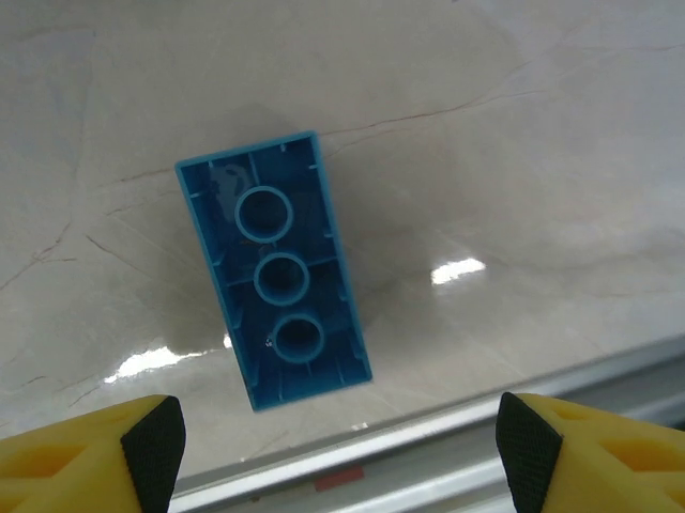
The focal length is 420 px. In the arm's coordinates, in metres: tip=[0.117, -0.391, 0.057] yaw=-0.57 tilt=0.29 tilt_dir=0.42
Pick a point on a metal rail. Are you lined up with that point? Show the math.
Metal rail: at (429, 460)
Spot straight below the gripper: (329, 382)
Error right in the image ≈ 0.038 m
Error up in the image ≈ -0.046 m
Image right, in the arm's axes = (cos(yaw), sin(yaw)) = (cos(-0.57), sin(-0.57)) = (0.842, -0.540)
Image up, in the arm's axes = (-sin(yaw), cos(yaw)) = (0.540, 0.842)
Move = error right · image right + error up · image up = 0.038 · (0.842, -0.540) + (-0.046) · (0.540, 0.842) = (0.007, -0.059) m
Target = tip + move = (0.117, -0.391) + (0.007, -0.059) = (0.124, -0.450) m
Distance to move = √(0.007² + (-0.059)²) = 0.059 m
Lined up (within 0.02 m)? 0.059 ≥ 0.02, so no
